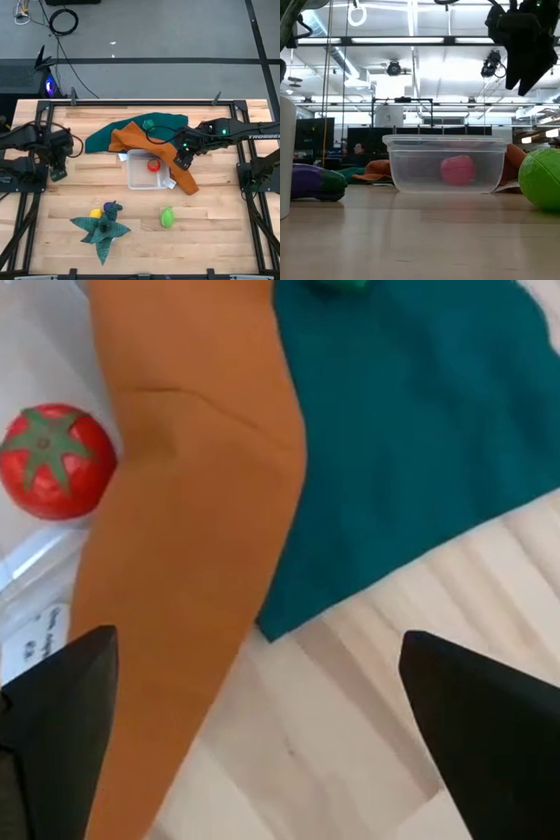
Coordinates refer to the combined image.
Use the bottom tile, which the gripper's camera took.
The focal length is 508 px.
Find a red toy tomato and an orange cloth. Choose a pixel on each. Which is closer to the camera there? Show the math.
Red toy tomato: at (53, 458), depth ≈ 22.4 cm
Orange cloth: at (184, 514), depth ≈ 19.4 cm
Comparison: 19.4 < 22.4
Answer: orange cloth
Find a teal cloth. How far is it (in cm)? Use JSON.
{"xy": [432, 420], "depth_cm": 28.1}
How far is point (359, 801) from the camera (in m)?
0.28
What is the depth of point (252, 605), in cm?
22.1
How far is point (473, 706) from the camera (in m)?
0.08
